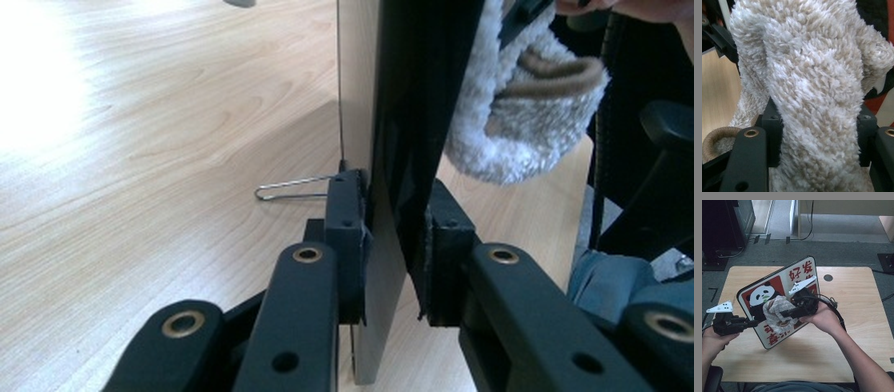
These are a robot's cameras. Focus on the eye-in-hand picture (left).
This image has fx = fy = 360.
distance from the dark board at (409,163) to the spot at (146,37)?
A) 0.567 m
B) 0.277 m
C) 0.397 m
C
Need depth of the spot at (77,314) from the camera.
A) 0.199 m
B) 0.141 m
A
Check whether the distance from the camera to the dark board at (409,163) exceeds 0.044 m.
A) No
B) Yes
B
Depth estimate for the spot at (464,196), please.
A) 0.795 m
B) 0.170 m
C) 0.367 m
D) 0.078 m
C
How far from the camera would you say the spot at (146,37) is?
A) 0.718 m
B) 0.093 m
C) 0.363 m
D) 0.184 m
C
